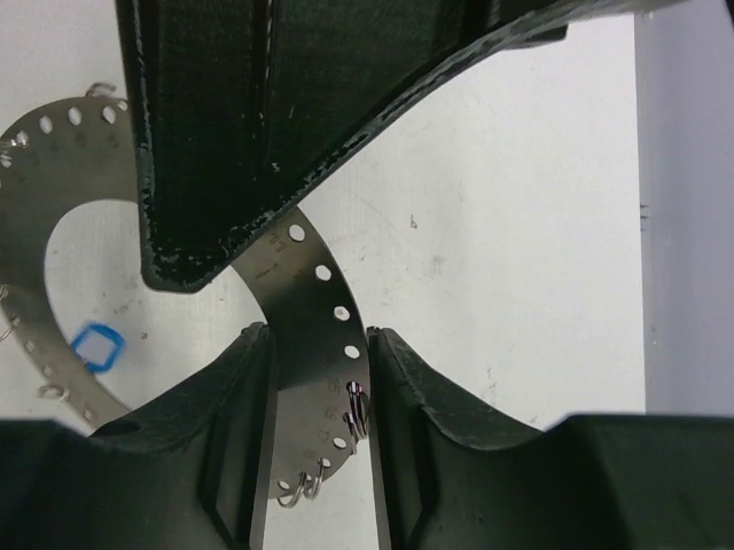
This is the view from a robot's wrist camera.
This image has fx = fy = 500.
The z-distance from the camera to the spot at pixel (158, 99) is 88 millimetres.
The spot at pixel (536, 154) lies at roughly 461 millimetres from the camera.
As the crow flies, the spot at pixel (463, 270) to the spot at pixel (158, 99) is 346 millimetres.
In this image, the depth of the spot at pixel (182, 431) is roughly 68 millimetres.
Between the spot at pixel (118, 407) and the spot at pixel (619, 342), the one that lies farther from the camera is the spot at pixel (619, 342).
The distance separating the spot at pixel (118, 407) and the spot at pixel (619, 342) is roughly 472 millimetres.
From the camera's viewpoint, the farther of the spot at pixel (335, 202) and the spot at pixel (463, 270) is the spot at pixel (463, 270).
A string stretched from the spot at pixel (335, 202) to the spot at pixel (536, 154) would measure 211 millimetres.
